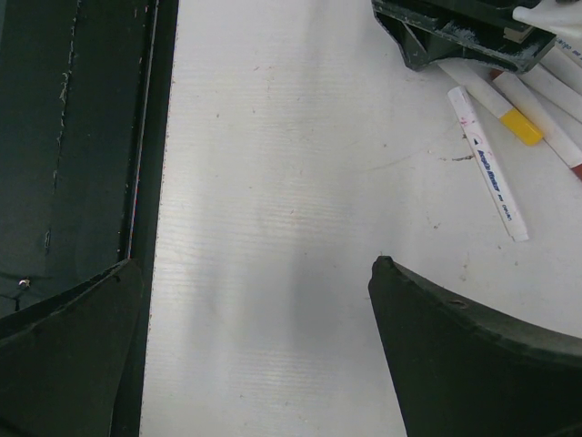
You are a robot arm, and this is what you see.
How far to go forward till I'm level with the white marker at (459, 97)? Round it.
Along the tool axis, the white marker at (459, 97) sits beyond the tool tip by 0.18 m.
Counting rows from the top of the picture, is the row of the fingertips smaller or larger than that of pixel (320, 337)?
The row number is smaller for the fingertips.
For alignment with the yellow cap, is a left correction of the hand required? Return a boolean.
false
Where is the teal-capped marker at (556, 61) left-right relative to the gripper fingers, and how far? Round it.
The lateral move that lines the hand up with the teal-capped marker at (556, 61) is 0.22 m right.
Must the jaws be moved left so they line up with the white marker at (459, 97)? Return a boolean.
false
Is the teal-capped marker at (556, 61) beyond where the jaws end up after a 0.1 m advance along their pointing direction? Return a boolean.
true
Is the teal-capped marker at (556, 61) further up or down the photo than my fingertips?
In the photo, the teal-capped marker at (556, 61) appears further up.
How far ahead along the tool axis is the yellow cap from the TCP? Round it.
Moving straight along its axis, the tool tip reaches the level of the yellow cap after 0.16 m.
